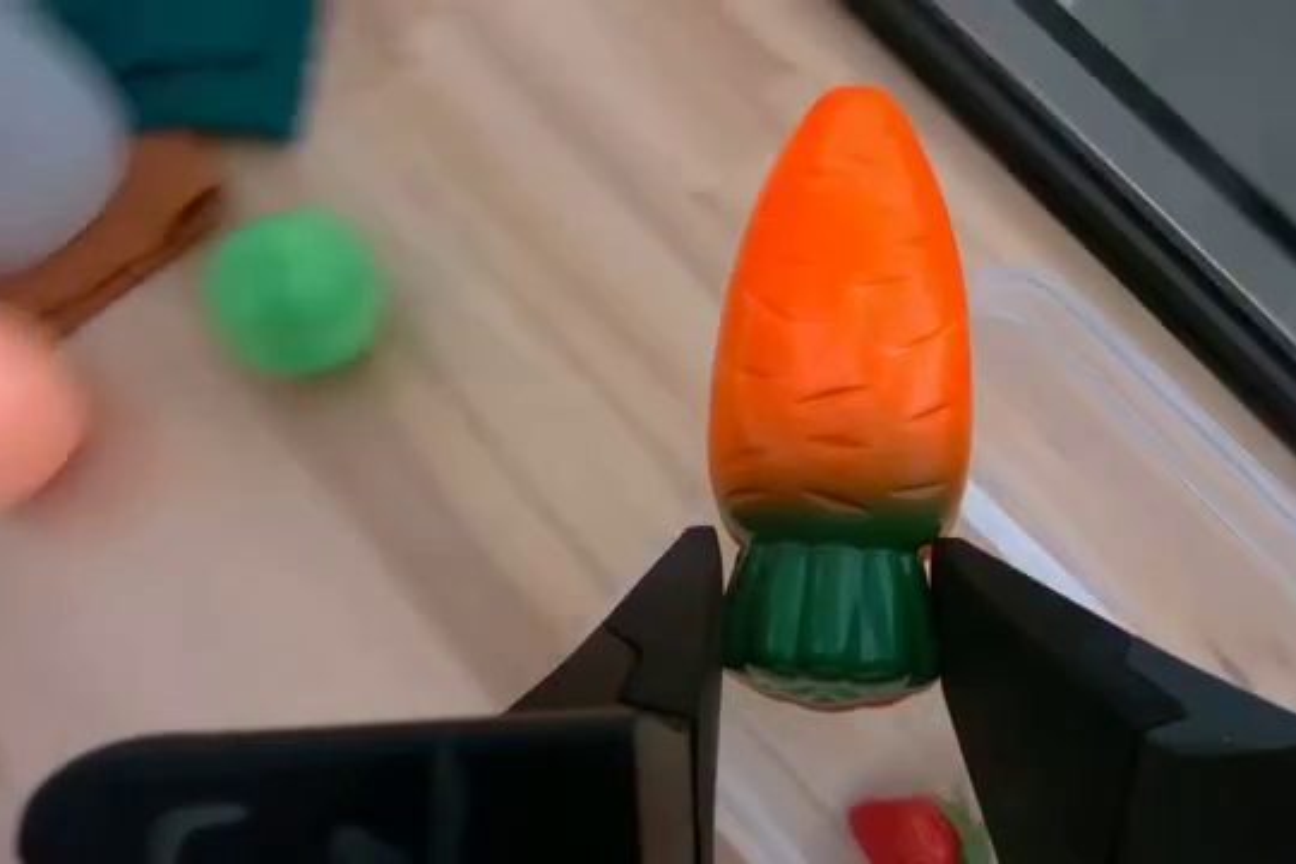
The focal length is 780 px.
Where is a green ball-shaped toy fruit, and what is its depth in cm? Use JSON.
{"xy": [296, 279], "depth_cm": 22.3}
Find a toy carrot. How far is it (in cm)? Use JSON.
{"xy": [841, 394], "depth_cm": 9.8}
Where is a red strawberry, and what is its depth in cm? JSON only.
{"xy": [894, 819], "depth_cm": 22.9}
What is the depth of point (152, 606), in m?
0.234
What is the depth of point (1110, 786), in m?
0.065
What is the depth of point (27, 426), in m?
0.213
